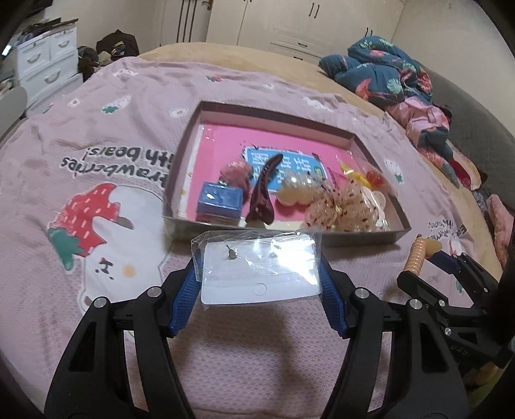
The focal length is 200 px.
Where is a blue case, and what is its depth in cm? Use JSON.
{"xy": [219, 199], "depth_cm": 18.4}
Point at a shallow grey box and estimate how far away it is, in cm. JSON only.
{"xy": [208, 112], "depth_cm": 29.5}
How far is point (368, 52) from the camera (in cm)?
85.4
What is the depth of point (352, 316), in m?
0.064
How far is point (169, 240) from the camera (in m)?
0.169
